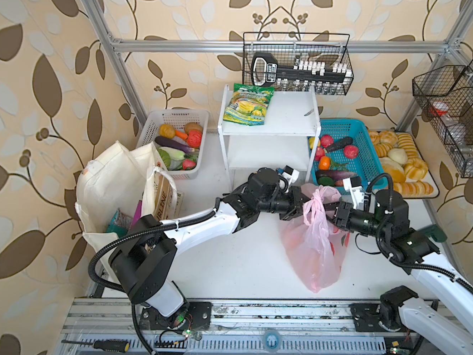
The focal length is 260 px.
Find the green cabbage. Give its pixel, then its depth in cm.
(167, 160), 103.7 cm
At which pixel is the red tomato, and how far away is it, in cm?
(194, 136), 109.3 cm
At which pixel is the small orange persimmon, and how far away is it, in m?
(324, 161), 1.043 m
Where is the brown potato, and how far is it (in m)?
(169, 131), 1.140 m
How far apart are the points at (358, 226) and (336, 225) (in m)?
0.054
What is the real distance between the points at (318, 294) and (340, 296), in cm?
6.7
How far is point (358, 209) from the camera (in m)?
0.689
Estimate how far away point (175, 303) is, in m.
0.624
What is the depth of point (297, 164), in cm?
91.0
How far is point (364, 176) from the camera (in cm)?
104.3
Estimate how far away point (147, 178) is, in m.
0.744
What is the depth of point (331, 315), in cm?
76.0
